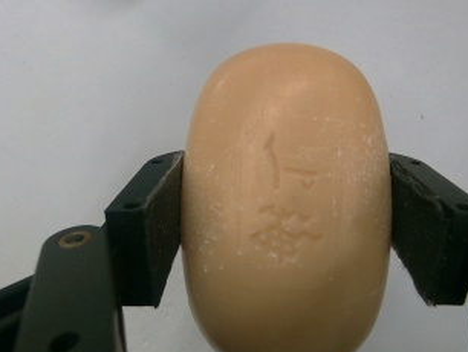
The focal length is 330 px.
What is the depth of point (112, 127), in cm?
19.8
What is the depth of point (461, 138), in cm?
17.6
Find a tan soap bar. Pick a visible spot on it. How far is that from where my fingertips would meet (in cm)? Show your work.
Where the fingertips would meet: pixel (276, 169), depth: about 10.8 cm
Tan soap bar: pixel (286, 215), depth: about 8.2 cm
Forward = object depth - fingertip depth = 8.2 - 10.8 = -2.6 cm
Right of the fingertips: about 0.1 cm
Down from the fingertips: about 1.2 cm
Straight-line distance = sqrt(forward^2 + right^2 + down^2) = sqrt((-2.6)^2 + 0.1^2 + 1.2^2) = 2.9 cm
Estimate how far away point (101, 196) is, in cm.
19.0
